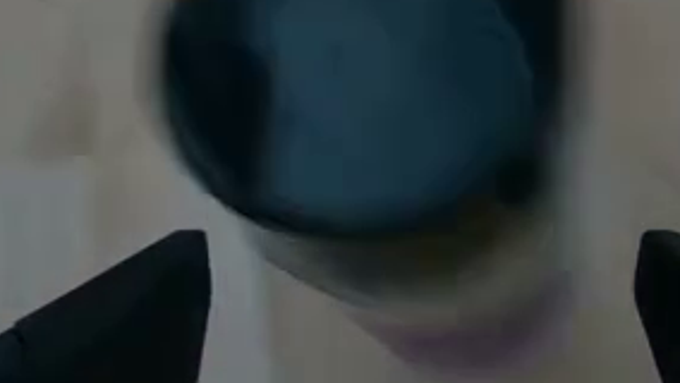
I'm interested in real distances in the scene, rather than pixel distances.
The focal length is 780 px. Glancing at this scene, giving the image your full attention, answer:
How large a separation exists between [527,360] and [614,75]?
0.071 meters

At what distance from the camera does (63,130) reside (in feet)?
0.726

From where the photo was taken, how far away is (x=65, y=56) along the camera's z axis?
0.230 metres

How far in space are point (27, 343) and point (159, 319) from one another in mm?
17

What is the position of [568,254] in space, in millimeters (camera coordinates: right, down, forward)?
(51, 14, 174)

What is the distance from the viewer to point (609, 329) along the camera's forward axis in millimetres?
166

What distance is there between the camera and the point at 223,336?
0.188 m

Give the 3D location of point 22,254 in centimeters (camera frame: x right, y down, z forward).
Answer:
(-8.5, 1.7, 21.1)

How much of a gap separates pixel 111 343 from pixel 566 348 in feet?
0.384

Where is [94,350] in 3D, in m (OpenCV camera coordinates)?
(-0.022, 0.014, 0.073)

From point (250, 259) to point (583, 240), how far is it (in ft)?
0.259

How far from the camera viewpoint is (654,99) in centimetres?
18.0

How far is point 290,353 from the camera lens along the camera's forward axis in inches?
7.20

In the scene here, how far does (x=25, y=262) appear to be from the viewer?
0.688 feet

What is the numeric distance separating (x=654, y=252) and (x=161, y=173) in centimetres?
13.9

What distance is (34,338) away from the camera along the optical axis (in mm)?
74

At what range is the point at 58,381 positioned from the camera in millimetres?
67
